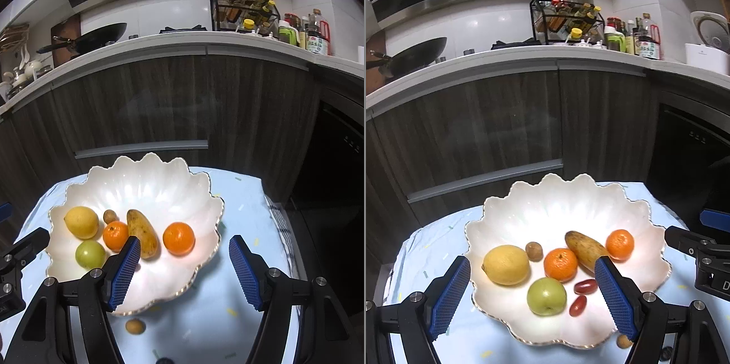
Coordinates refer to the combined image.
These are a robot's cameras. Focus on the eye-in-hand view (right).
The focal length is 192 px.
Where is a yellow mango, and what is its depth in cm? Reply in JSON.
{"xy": [586, 250], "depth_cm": 23.6}
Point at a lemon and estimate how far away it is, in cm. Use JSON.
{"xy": [505, 264], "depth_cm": 22.5}
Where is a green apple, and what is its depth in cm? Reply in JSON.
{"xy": [546, 295], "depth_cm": 19.7}
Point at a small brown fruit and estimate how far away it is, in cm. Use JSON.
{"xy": [534, 251], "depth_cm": 27.2}
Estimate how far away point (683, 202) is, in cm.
55.7
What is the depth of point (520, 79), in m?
0.451
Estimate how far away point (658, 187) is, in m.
0.680
